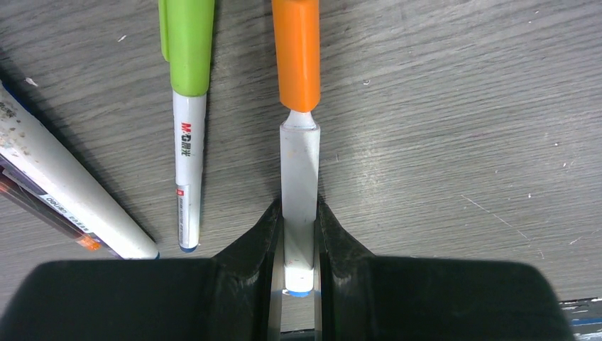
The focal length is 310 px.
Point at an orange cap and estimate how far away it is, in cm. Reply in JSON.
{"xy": [306, 24], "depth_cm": 7.5}
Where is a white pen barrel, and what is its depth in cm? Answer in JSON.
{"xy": [299, 129], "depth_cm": 9.4}
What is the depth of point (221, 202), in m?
0.15
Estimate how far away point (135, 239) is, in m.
0.15
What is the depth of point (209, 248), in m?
0.18
